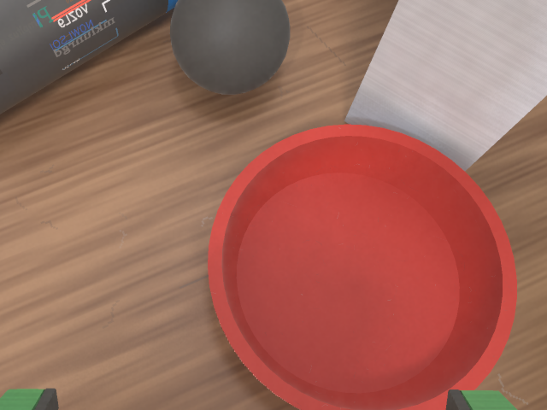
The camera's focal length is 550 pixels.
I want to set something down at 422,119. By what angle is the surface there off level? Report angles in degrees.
90

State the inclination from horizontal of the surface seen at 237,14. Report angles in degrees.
23

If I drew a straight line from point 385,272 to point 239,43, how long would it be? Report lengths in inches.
3.5

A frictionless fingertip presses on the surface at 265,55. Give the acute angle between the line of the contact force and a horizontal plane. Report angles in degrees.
26

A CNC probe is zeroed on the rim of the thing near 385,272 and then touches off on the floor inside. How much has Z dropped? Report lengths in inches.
0.7

